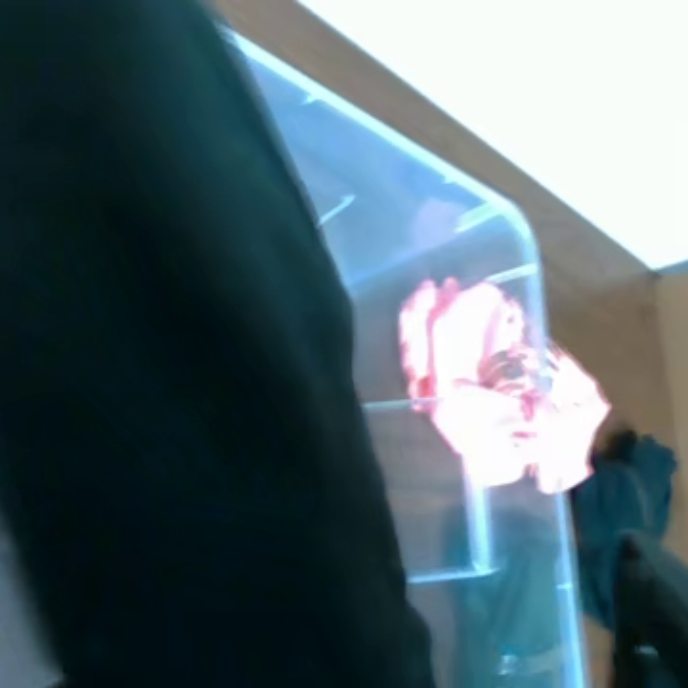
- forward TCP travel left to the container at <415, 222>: 0.240m
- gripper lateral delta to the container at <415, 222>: left 0.008m
